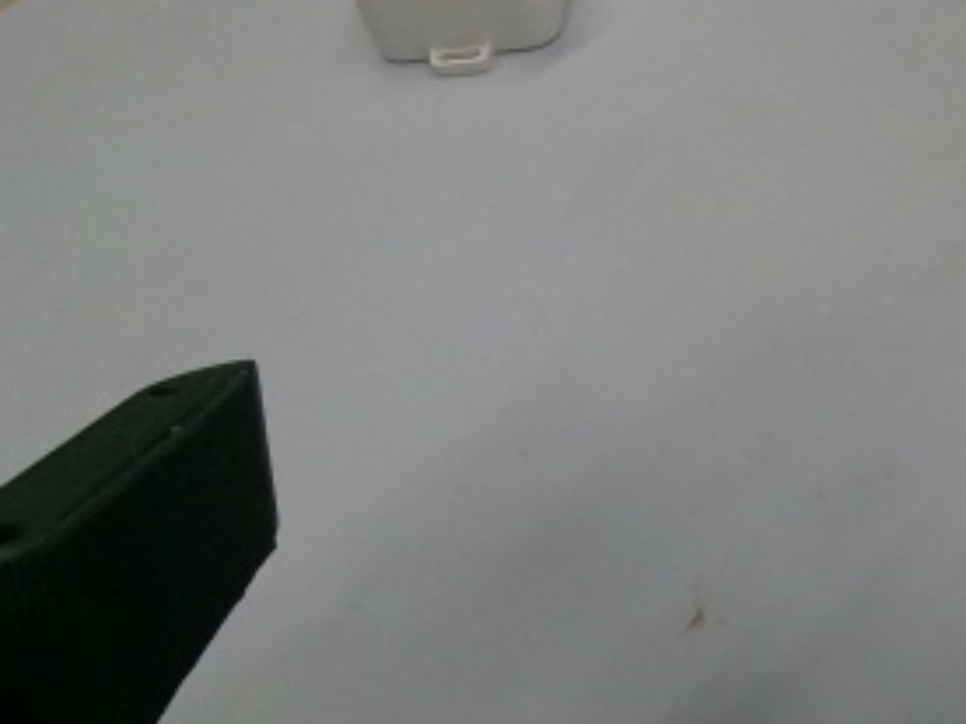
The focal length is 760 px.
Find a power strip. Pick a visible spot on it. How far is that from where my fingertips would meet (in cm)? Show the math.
Where the fingertips would meet: at (649, 428), depth ≈ 11.4 cm
Power strip: at (460, 8), depth ≈ 25.1 cm
Ahead = object depth - fingertip depth = 25.1 - 11.4 = 13.7 cm
Right of the fingertips ≈ -5.1 cm
Down from the fingertips ≈ -13.0 cm
Total distance = sqrt(ahead^2 + right^2 + down^2) = sqrt(13.7^2 + (-5.1)^2 + (-13.0)^2) = 19.6 cm
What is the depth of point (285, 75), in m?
0.28
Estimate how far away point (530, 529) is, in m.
0.18
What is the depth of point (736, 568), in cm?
16.3
